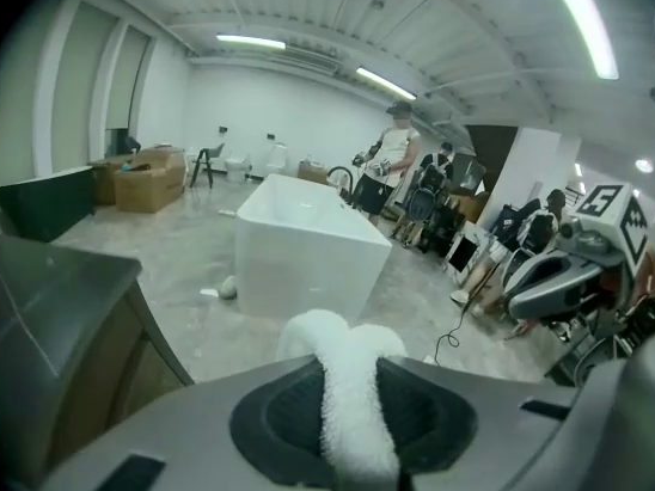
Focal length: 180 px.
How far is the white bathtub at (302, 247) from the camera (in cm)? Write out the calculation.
Real span ≈ 72.8 cm
Endpoints: (237, 245), (389, 250)
Span in the image = √((389 − 237)² + (250 − 245)²) = 152 px
Distance = focal length × real span / span in the image = 180 × 72.8 / 152 = 86.2 cm
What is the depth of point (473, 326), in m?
1.659
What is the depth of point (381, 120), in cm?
348.9
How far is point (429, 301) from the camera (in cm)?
172.5
